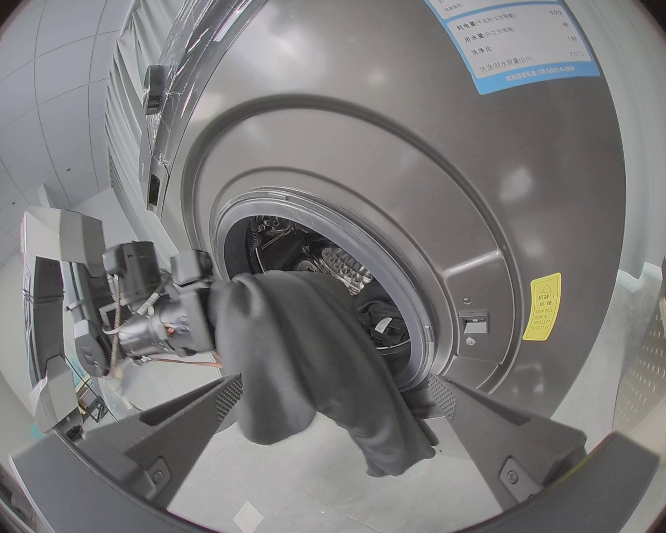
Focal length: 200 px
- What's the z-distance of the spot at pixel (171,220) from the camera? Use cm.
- 31.2 centimeters
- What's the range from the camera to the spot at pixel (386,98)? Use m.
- 0.081 meters
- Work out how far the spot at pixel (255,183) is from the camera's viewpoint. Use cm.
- 16.8 centimeters
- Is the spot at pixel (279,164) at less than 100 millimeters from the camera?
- no
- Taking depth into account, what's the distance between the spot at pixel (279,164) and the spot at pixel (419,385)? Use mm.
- 275 millimeters
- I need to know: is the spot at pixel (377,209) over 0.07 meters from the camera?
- yes
